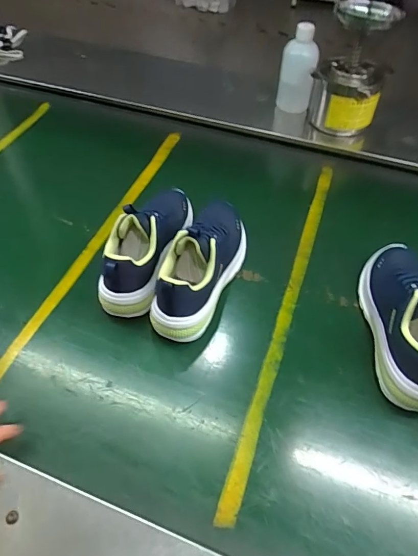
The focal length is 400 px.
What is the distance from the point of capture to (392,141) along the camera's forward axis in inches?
33.58

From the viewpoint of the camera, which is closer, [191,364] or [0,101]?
[191,364]

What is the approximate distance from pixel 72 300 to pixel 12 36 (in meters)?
0.958

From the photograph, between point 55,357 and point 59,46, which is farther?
point 59,46

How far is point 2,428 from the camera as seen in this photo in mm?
468

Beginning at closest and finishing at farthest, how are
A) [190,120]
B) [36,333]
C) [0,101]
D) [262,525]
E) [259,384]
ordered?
[262,525] → [259,384] → [36,333] → [190,120] → [0,101]

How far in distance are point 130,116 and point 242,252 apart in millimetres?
489

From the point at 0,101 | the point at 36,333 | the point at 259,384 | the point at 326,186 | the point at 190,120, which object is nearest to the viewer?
the point at 259,384

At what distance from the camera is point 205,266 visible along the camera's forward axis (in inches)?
22.65

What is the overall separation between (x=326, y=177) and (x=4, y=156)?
689mm

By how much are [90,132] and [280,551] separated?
34.19 inches

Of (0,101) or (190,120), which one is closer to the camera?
(190,120)

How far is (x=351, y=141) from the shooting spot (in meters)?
0.879

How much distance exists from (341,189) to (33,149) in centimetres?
68.6

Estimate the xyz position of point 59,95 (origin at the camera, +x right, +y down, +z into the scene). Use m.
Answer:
(-0.377, -0.460, 1.014)

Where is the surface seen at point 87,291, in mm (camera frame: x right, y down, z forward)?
(-191, 21, 636)

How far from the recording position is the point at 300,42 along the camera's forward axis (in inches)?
32.68

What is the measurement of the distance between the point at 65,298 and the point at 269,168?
0.513m

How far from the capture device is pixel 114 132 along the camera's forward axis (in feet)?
2.984

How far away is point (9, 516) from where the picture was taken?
41.8 centimetres

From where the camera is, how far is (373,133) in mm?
876

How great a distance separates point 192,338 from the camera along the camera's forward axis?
574mm

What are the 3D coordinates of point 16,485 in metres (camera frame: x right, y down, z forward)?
(-0.209, 0.225, 0.438)
